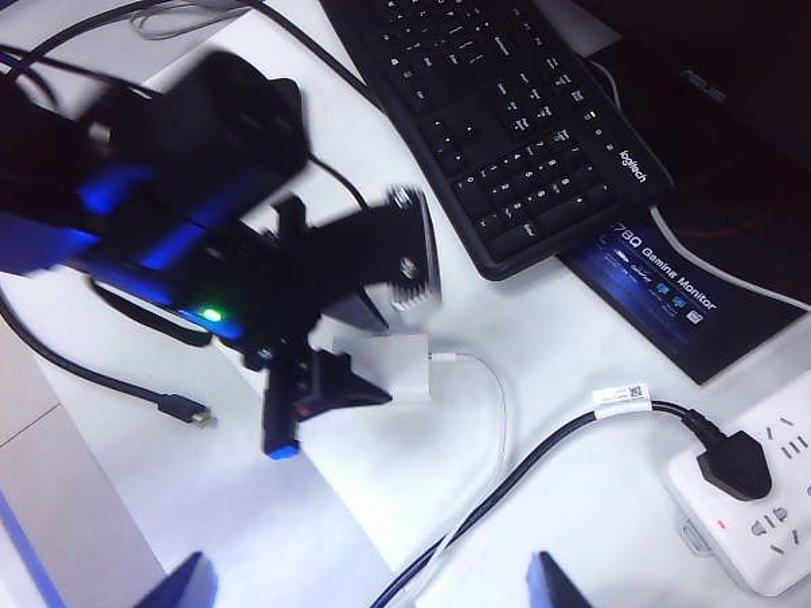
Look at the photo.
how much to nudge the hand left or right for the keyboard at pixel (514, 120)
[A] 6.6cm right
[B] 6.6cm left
A
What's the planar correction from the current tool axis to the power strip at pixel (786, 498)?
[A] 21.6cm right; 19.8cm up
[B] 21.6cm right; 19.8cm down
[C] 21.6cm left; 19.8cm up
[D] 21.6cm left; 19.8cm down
B
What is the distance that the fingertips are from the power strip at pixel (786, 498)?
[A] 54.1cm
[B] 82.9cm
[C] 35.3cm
C
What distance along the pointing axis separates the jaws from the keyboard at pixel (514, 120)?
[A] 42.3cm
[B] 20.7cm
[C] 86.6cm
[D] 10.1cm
A
